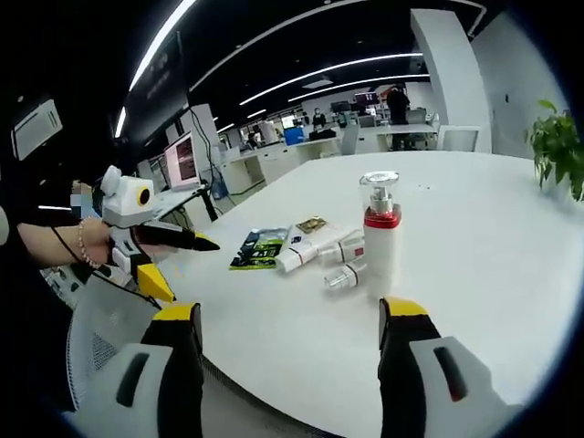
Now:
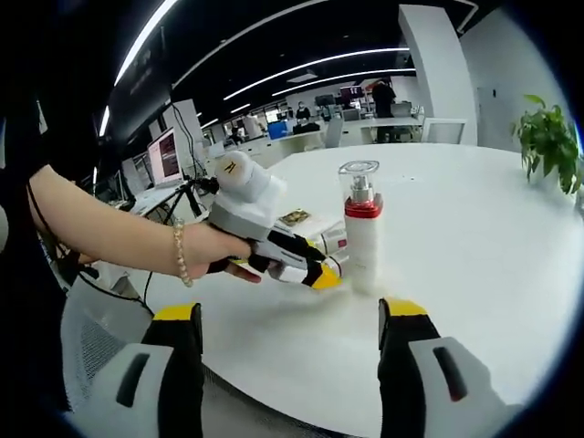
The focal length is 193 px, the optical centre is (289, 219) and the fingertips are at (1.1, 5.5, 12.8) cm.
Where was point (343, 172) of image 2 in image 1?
[364, 183]
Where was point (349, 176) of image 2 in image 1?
[369, 187]
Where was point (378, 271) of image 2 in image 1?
[394, 280]
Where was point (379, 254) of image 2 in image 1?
[396, 263]
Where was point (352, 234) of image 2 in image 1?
[371, 243]
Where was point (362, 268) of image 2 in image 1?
[379, 277]
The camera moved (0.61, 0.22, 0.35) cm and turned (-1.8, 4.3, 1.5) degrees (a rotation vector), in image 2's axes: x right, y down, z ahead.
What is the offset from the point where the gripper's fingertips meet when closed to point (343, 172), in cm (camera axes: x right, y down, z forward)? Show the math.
Match in image 1: (364, 183)
Lens distortion: small
Corrected for the turn = (364, 183) rotated by (1.8, -4.3, -1.5) degrees = (347, 176)
Disparity in x = 347 - 343 = 4 px, too small to triangulate
Depth by eye: about 17.8 cm
Right of the camera: about 5.2 cm
Down from the camera: about -4.5 cm
Offset = (right, down, depth) - fingertips = (5.2, -4.5, 17.8) - (1.1, 5.5, 12.8) = (4.1, -10.0, 5.0) cm
Between the fingers? no
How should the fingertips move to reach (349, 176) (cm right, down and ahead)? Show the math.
Match in image 1: (369, 187)
Lens distortion: small
Corrected for the turn = (369, 187) rotated by (1.8, -4.3, -1.5) degrees = (352, 180)
Disparity in y = 180 - 176 = 4 px, too small to triangulate
Depth by eye: about 17.5 cm
Right of the camera: about 5.6 cm
Down from the camera: about -4.1 cm
Offset = (right, down, depth) - fingertips = (5.6, -4.1, 17.5) - (1.1, 5.5, 12.8) = (4.5, -9.6, 4.7) cm
Between the fingers? no
